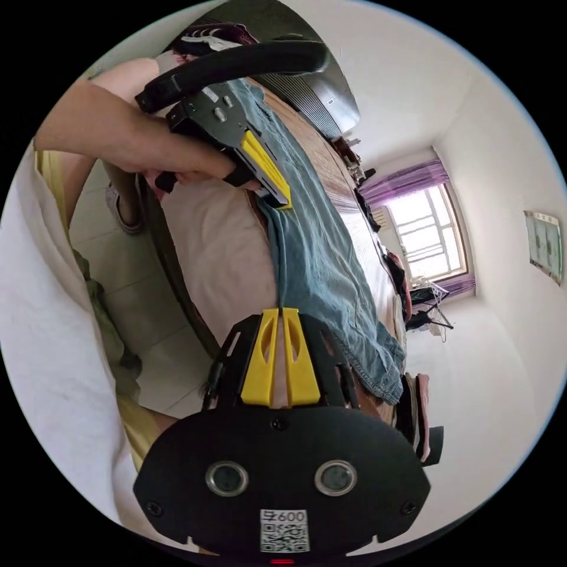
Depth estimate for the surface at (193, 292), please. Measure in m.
0.291
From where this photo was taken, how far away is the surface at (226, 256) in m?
0.264
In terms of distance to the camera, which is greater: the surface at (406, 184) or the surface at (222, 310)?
surface at (406, 184)
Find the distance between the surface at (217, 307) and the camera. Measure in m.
0.280
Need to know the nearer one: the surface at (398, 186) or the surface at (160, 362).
surface at (160, 362)
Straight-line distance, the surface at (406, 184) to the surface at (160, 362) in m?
6.348
